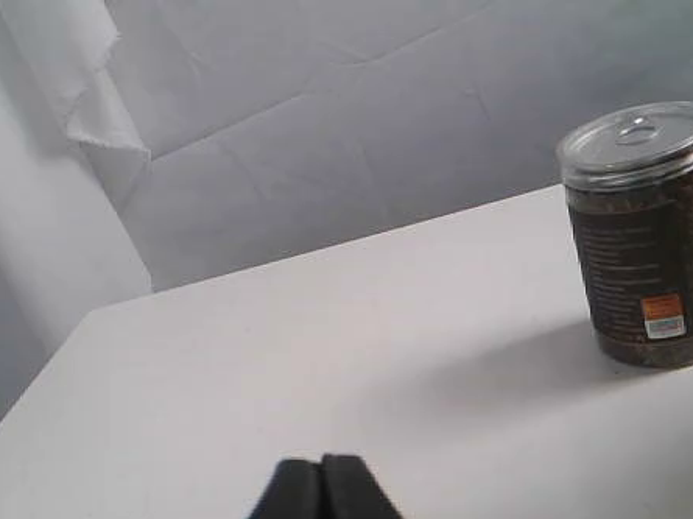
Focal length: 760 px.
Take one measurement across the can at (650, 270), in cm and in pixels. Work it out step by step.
Real size ≈ 13.0 cm
Edge pixels: (634, 108), (660, 367)
Apparent size = √((660 - 634)² + (367 - 108)²) = 260 px
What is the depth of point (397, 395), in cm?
46.5
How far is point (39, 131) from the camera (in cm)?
74.6
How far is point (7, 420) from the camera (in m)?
0.63
